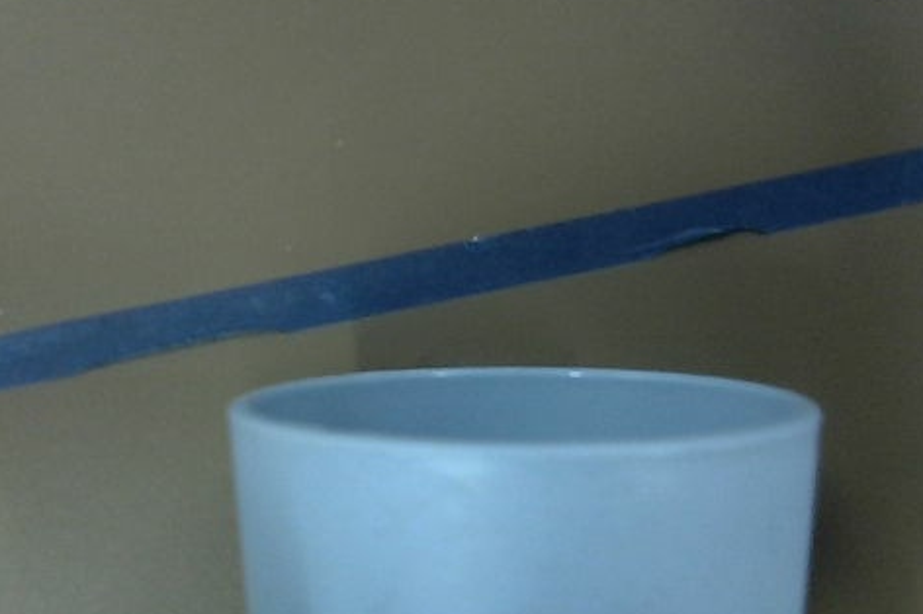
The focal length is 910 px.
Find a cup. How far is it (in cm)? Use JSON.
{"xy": [525, 577], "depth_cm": 9.7}
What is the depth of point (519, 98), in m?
0.165
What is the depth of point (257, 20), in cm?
16.2
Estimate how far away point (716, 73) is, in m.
0.166
